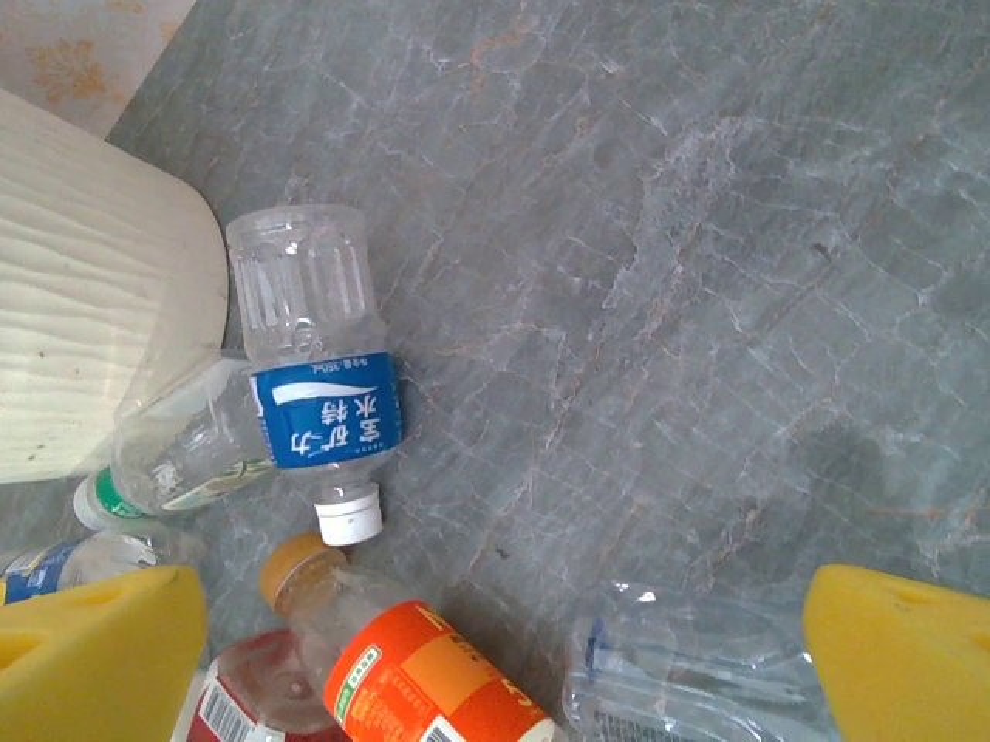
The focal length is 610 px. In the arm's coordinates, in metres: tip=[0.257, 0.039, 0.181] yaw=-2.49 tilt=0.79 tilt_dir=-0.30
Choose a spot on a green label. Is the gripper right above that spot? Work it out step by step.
Green label: pixel (109, 495)
Where the gripper would land: (717, 514)
Gap right in the picture ≈ -0.329 m
Gap up in the picture ≈ 0.001 m
Picture right, in the arm's axes = (cos(yaw), sin(yaw)) = (cos(-2.49), sin(-2.49)) = (-0.795, -0.606)
Picture up, in the arm's axes = (-sin(yaw), cos(yaw)) = (0.606, -0.795)
Move = gap right × picture right + gap up × picture up = -0.329 × (-0.795, -0.606) + 0.001 × (0.606, -0.795) = (0.262, 0.199) m
Goal = tip + move = (0.257, 0.039) + (0.262, 0.199) = (0.519, 0.238) m
Distance to move = √(0.262² + 0.199²) = 0.329 m
Lined up (within 0.02 m)? 0.329 ≥ 0.02, so no
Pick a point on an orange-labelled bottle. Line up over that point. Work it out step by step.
Orange-labelled bottle: pixel (396, 676)
Where the gripper would land: (717, 514)
Gap right in the picture ≈ -0.112 m
Gap up in the picture ≈ -0.062 m
Picture right, in the arm's axes = (cos(yaw), sin(yaw)) = (cos(-2.49), sin(-2.49)) = (-0.795, -0.606)
Picture up, in the arm's axes = (-sin(yaw), cos(yaw)) = (0.606, -0.795)
Move = gap right × picture right + gap up × picture up = -0.112 × (-0.795, -0.606) + (-0.062) × (0.606, -0.795) = (0.051, 0.117) m
Goal = tip + move = (0.257, 0.039) + (0.051, 0.117) = (0.308, 0.156) m
Distance to move = √(0.051² + 0.117²) = 0.128 m
Lined up before moving (within 0.02 m)? 0.128 ≥ 0.02, so no
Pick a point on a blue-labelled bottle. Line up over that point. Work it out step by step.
Blue-labelled bottle: pixel (314, 328)
Where the gripper would land: (717, 514)
Gap right in the picture ≈ -0.157 m
Gap up in the picture ≈ 0.079 m
Picture right, in the arm's axes = (cos(yaw), sin(yaw)) = (cos(-2.49), sin(-2.49)) = (-0.795, -0.606)
Picture up, in the arm's axes = (-sin(yaw), cos(yaw)) = (0.606, -0.795)
Move = gap right × picture right + gap up × picture up = -0.157 × (-0.795, -0.606) + 0.079 × (0.606, -0.795) = (0.173, 0.032) m
Goal = tip + move = (0.257, 0.039) + (0.173, 0.032) = (0.430, 0.071) m
Distance to move = √(0.173² + 0.032²) = 0.176 m
Lined up before moving (within 0.02 m)? 0.176 ≥ 0.02, so no
